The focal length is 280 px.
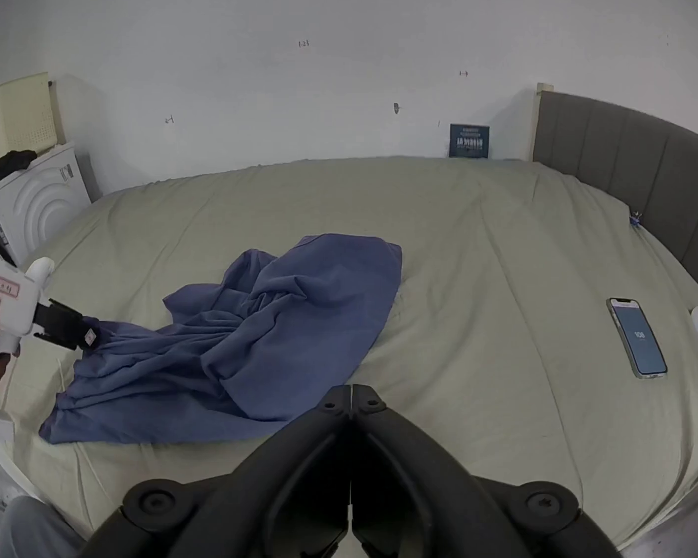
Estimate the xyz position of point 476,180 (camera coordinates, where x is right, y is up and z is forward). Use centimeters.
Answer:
(35.5, 27.0, 70.1)

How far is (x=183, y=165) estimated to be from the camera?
1.105m

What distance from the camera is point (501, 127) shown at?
96.5cm

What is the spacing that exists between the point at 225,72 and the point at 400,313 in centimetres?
115.9

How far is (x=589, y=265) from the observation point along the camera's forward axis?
15.15 inches

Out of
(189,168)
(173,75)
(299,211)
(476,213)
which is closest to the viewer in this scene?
(476,213)

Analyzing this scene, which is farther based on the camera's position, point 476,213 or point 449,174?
point 449,174

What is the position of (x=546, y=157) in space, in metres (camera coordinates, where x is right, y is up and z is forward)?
(0.744, 0.451, 0.825)

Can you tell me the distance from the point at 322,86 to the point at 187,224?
2.438 feet

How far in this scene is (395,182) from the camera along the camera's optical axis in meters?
0.723

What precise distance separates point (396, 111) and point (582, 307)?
970mm

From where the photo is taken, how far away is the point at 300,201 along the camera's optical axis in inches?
25.67

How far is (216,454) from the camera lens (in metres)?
0.215

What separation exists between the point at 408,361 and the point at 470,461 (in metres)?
0.125

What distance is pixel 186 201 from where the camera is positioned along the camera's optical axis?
743 mm

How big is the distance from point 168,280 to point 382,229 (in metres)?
0.398

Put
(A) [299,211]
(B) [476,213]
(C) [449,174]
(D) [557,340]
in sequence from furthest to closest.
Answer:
(C) [449,174] → (A) [299,211] → (B) [476,213] → (D) [557,340]

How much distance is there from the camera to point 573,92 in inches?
31.47

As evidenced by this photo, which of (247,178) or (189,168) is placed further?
(189,168)

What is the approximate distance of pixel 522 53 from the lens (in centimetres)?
75.1

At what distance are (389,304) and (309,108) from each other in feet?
3.161

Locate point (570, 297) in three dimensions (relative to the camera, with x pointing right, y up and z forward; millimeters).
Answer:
(333, -30, 339)

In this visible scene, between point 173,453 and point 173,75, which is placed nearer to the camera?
point 173,453
